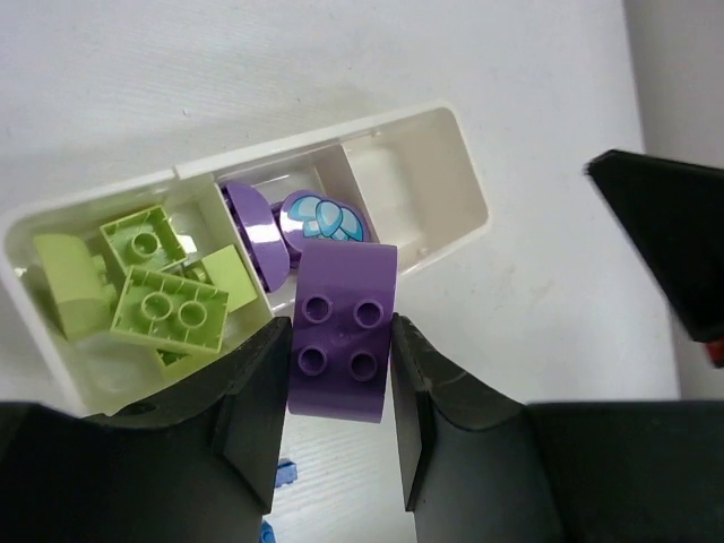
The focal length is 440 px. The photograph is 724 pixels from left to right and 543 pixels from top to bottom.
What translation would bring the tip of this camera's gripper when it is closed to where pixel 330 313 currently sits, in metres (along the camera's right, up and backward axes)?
(-0.005, 0.005, 0.010)

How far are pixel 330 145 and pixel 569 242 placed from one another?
33.9cm

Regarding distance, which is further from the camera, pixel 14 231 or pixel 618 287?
pixel 618 287

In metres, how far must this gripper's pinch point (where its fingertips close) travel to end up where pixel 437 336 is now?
0.223

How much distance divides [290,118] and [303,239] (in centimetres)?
10.0

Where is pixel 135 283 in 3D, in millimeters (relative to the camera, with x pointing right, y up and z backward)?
(-105, -2, -201)

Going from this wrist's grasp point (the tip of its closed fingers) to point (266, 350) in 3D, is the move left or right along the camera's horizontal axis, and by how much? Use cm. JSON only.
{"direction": "left", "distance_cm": 1.8}

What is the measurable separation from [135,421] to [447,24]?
1.461 feet

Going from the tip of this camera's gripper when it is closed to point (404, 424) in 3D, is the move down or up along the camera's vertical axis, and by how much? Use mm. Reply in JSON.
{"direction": "down", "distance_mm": 18}

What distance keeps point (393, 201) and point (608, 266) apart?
33.9cm

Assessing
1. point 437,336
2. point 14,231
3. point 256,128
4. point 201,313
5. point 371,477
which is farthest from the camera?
point 437,336

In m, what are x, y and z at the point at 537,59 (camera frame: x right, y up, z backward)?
(0.195, 0.246, -0.494)

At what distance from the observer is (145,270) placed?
201mm

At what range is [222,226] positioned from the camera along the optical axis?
24.0 centimetres

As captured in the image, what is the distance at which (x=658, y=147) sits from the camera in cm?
65.1

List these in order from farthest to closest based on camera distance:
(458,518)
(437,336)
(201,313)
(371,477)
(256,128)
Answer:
(437,336), (371,477), (256,128), (201,313), (458,518)

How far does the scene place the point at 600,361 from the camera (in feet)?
1.651

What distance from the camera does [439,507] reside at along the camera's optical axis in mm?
67

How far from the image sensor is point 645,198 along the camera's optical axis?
175 mm

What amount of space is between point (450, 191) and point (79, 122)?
23.8 centimetres

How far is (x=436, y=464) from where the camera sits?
0.068 m

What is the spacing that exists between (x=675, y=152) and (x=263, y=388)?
0.747 m

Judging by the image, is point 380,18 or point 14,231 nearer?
point 14,231

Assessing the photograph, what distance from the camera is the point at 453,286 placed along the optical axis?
1.237 feet

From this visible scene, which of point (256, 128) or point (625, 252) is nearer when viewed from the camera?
point (256, 128)

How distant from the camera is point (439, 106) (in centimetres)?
29.8

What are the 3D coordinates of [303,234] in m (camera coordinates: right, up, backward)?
(-0.035, 0.025, -0.257)
